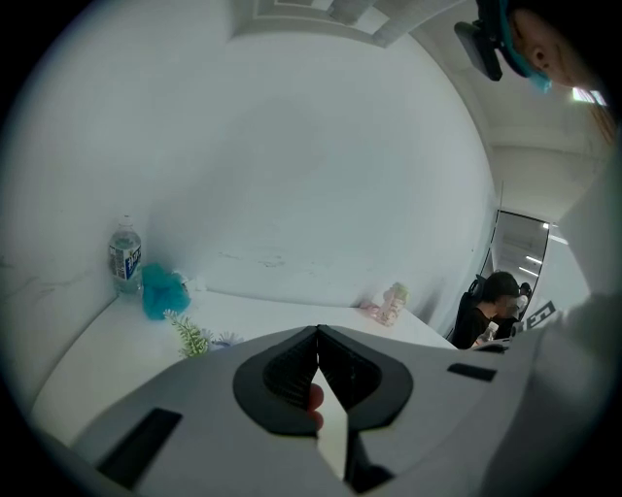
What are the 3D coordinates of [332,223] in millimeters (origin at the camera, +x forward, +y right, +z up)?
(469, 65, 88)

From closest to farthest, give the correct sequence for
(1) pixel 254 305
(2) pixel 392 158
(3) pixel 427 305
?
(1) pixel 254 305 < (2) pixel 392 158 < (3) pixel 427 305

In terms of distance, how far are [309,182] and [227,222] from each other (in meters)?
0.257

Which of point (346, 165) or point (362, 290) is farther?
point (362, 290)

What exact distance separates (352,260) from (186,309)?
542 millimetres

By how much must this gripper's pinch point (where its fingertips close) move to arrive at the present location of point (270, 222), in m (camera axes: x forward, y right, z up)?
(0.294, -0.128, 0.133)

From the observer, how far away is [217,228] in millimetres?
358

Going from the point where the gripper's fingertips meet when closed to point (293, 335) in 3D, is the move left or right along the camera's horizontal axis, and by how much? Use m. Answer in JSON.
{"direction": "left", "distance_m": 0.020}

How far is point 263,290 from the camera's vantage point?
45.7cm

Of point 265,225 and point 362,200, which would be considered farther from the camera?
point 362,200

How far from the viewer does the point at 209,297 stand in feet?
1.196

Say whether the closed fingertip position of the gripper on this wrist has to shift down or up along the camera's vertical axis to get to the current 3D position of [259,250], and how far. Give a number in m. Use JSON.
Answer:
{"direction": "up", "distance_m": 0.052}

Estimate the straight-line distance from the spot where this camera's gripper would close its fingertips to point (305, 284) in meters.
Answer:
0.401

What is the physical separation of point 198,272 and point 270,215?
27.6 centimetres

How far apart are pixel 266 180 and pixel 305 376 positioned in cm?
41.4

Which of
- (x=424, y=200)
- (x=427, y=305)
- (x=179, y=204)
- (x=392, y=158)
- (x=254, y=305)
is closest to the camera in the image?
(x=179, y=204)

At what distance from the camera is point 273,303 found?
18.22 inches

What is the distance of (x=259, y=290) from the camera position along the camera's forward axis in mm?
453

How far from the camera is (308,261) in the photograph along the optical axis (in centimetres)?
48.1

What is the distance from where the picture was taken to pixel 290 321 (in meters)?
0.405

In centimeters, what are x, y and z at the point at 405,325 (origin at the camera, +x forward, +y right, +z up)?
(57.3, 43.3, -35.1)

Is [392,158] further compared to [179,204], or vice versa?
[392,158]

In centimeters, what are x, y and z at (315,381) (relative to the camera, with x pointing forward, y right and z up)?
(24.1, 0.5, -27.0)

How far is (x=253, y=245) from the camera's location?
40.6 centimetres

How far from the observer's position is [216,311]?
330mm

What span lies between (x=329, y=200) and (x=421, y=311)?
109.8 cm

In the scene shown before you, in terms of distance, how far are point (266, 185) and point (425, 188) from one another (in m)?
0.704
